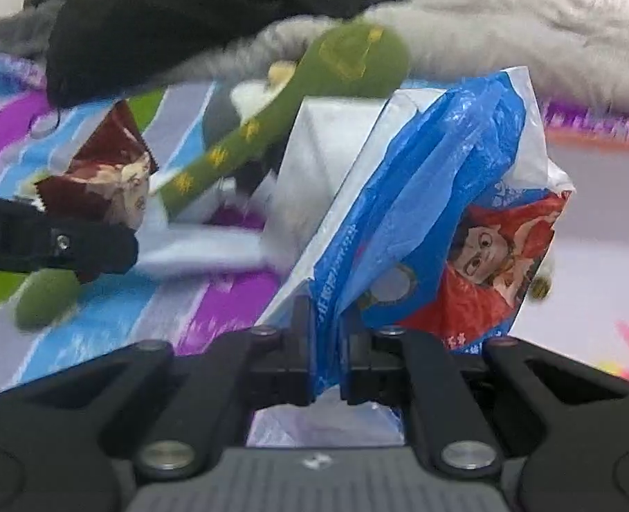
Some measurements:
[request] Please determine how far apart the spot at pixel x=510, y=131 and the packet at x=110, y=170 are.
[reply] 14.4 cm
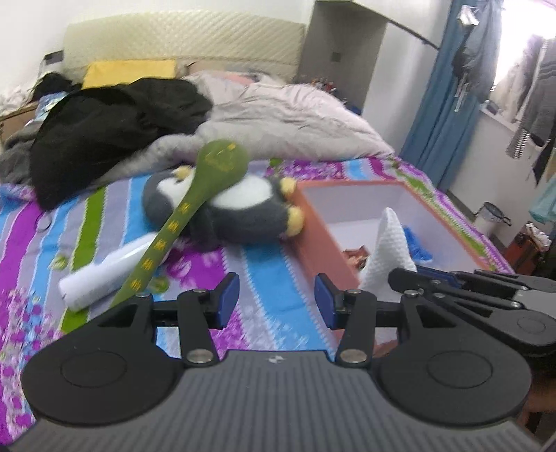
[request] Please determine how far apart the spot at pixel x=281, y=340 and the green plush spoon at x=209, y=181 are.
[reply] 29.1 cm
